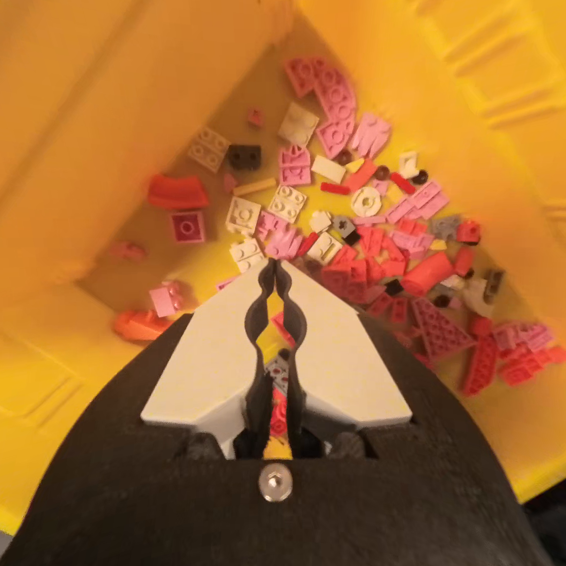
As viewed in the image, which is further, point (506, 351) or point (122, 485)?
point (506, 351)

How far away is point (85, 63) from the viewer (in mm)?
72

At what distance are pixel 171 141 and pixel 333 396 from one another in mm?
129

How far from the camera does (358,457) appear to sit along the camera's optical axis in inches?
2.21

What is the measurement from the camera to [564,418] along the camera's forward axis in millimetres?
170

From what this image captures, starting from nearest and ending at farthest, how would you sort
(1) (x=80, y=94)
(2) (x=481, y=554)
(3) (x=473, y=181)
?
1. (2) (x=481, y=554)
2. (1) (x=80, y=94)
3. (3) (x=473, y=181)

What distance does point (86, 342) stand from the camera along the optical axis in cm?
13.9

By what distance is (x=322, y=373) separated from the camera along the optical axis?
75 mm

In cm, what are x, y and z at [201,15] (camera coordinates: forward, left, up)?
(8.9, 2.5, 8.2)

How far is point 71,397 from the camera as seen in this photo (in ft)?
0.39

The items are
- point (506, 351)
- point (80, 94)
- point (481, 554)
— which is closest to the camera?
point (481, 554)

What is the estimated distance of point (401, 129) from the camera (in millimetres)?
145

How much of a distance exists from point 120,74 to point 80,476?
0.334 ft

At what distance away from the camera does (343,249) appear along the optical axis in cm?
16.4

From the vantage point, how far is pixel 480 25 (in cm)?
8.6

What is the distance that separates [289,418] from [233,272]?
101 millimetres

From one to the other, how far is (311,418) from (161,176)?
0.427 ft

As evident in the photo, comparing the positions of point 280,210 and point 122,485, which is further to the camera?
point 280,210

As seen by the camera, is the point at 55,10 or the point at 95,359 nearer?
the point at 55,10

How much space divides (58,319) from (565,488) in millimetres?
570

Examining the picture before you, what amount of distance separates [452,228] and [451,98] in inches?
2.81

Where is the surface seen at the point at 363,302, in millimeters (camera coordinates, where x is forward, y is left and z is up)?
(172, -49, -13)

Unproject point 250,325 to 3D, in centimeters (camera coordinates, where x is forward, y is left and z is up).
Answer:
(9.2, 1.1, -1.4)
